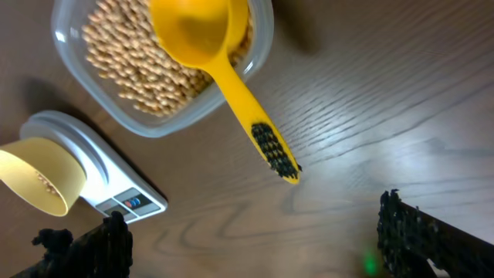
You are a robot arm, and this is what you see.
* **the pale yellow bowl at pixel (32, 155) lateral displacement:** left by 25.5 centimetres
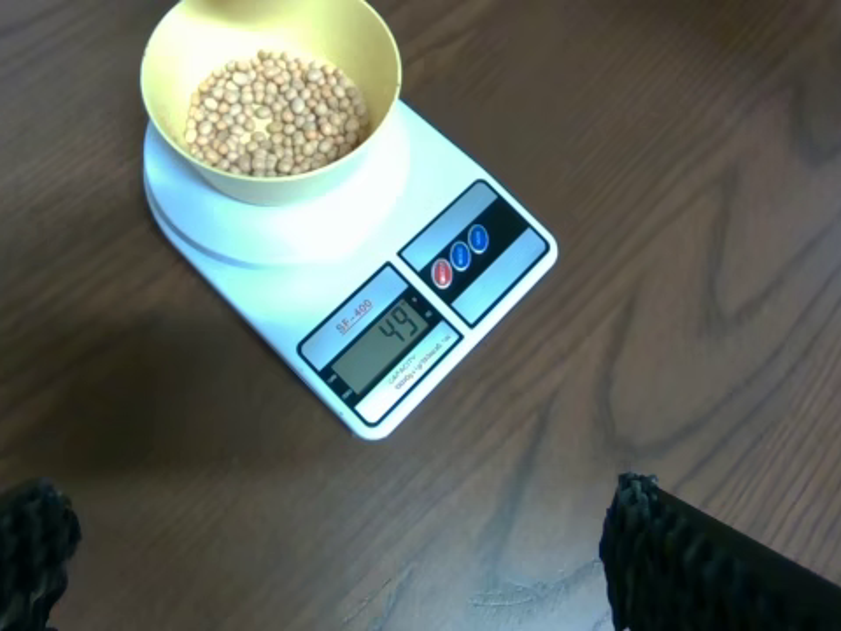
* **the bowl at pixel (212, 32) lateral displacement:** left by 6.7 centimetres
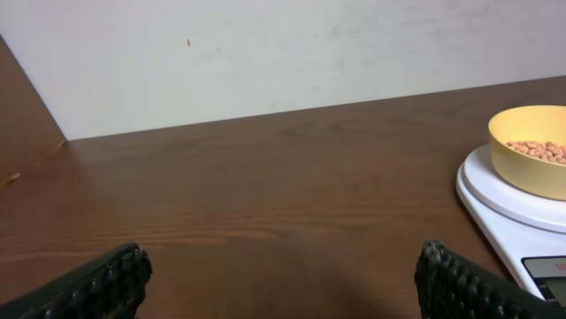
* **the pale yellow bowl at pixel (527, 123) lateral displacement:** right by 27.0 centimetres
